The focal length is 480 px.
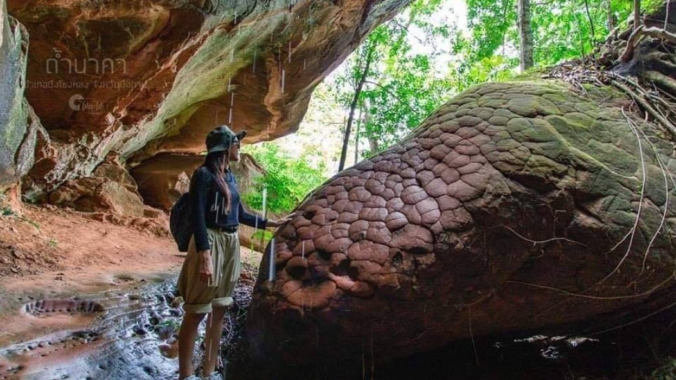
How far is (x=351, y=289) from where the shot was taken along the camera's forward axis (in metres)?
2.82

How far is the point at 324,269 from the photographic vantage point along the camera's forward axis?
2.92m

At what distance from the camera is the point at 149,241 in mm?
7484

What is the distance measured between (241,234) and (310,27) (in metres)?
4.43

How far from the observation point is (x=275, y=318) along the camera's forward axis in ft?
9.78

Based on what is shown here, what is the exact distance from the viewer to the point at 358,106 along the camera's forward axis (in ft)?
36.6

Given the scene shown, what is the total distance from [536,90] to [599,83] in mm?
785

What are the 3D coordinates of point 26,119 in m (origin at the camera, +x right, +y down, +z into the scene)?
(-3.56, -0.81, 5.53)

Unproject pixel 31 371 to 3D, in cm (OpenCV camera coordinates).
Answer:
(-184, 109, 290)

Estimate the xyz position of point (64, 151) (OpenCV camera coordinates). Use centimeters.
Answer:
(-398, -56, 704)

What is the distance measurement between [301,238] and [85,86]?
4.74m

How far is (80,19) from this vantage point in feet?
17.0

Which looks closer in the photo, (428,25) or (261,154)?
(428,25)

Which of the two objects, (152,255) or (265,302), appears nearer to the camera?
(265,302)

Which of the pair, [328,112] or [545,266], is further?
[328,112]

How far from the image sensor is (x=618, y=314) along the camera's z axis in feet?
11.0

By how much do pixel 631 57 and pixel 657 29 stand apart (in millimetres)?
305

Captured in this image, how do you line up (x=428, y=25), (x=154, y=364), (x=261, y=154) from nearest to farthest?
(x=154, y=364), (x=428, y=25), (x=261, y=154)

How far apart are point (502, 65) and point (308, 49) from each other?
359 centimetres

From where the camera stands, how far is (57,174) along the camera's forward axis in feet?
23.9

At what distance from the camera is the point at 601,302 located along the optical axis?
3.11 meters

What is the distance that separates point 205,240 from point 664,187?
2.88 m

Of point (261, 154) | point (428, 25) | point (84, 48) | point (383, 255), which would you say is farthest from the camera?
point (261, 154)
